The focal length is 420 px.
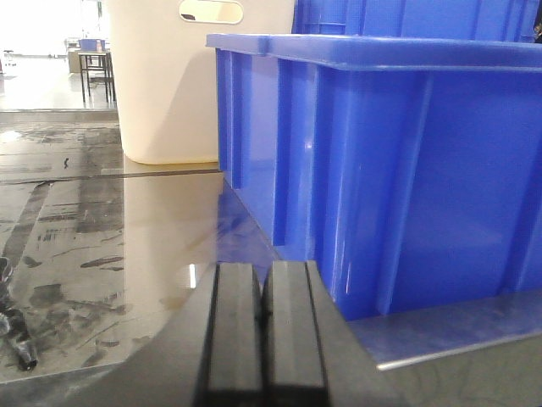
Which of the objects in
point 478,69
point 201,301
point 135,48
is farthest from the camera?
point 135,48

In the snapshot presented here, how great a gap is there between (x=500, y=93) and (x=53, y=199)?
41.5 centimetres

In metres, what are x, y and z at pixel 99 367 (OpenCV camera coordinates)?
(-0.086, 0.098, 0.226)

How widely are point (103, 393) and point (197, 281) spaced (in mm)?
248

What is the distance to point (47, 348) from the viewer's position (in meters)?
0.237

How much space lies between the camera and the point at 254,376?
71 millimetres

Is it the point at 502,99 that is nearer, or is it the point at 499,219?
the point at 502,99

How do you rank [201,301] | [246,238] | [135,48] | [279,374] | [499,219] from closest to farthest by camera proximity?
[279,374], [201,301], [499,219], [246,238], [135,48]

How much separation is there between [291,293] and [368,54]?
130 millimetres

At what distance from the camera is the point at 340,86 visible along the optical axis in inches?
8.46

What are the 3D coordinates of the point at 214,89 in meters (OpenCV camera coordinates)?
(-0.059, -0.124, 0.540)

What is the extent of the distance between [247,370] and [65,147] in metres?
0.635

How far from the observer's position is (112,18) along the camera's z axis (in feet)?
1.565

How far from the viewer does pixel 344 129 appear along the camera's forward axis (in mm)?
219

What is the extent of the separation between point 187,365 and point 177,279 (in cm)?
24.7

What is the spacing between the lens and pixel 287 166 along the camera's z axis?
302 mm

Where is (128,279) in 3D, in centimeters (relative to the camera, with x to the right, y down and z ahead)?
(-9.6, 6.8, 30.4)

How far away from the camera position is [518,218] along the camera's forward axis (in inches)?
10.35

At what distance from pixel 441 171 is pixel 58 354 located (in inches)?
9.23

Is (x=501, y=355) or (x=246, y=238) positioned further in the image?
(x=246, y=238)

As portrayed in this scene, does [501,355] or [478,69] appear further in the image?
[501,355]

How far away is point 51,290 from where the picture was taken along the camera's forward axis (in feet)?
0.945

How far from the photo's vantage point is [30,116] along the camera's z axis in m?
0.803
